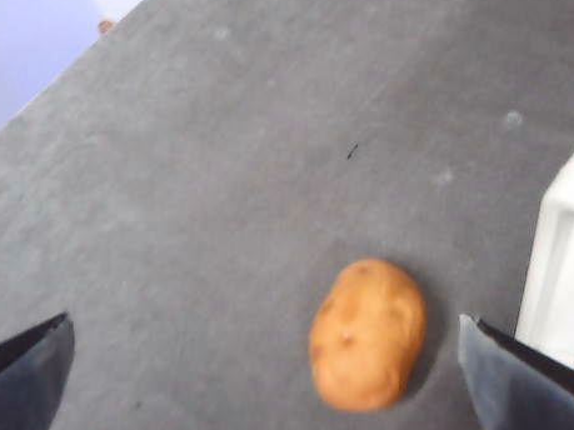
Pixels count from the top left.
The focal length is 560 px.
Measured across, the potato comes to 60mm.
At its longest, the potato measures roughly 88mm.
